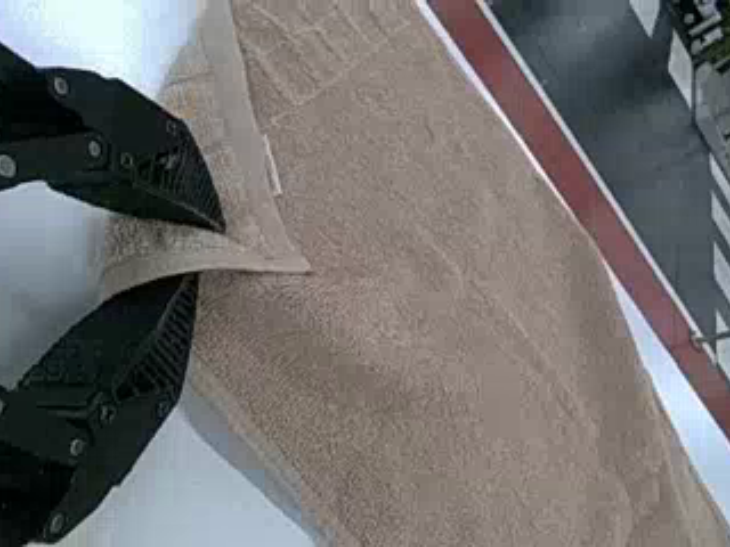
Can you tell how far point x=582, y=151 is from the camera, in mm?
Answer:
2816 millimetres
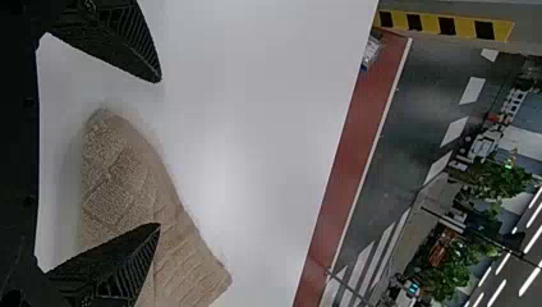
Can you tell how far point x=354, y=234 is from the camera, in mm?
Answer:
3801 millimetres
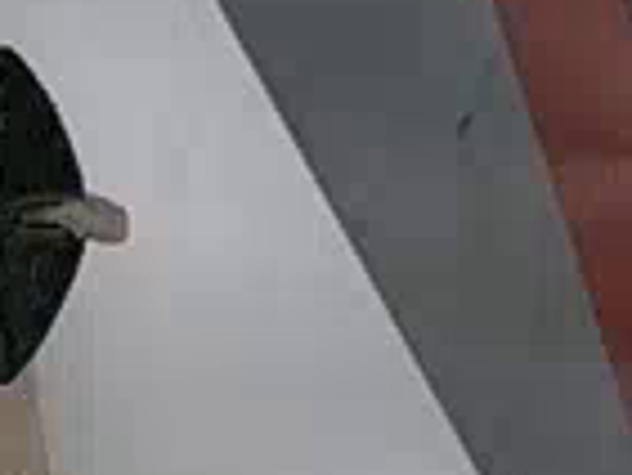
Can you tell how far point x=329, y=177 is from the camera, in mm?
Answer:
1896 millimetres
